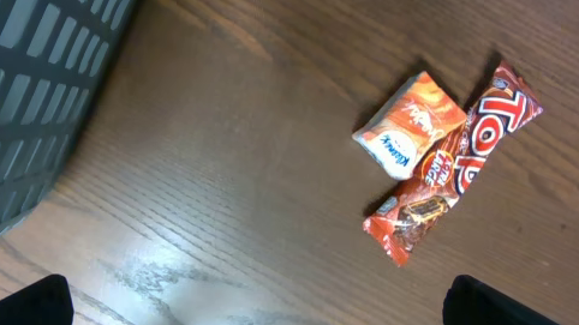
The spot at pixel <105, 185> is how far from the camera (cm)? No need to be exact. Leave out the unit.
32
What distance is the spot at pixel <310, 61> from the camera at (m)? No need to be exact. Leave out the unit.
0.33
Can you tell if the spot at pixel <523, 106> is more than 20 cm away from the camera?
yep
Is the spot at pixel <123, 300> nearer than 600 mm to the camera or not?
yep
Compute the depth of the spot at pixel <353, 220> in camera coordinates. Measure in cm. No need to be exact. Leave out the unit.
34
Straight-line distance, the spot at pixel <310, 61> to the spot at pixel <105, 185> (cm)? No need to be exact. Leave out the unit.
21
